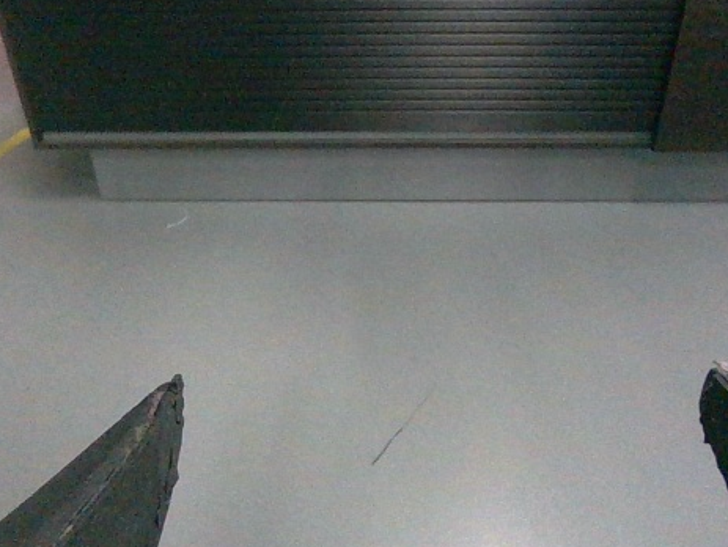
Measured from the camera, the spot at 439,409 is ninety-one centimetres away.
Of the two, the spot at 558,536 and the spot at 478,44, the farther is the spot at 478,44.
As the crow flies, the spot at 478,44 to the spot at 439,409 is seventy-six centimetres.
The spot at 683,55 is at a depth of one hundred seventeen centimetres.
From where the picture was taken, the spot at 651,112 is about one hundred twenty-six centimetres away.
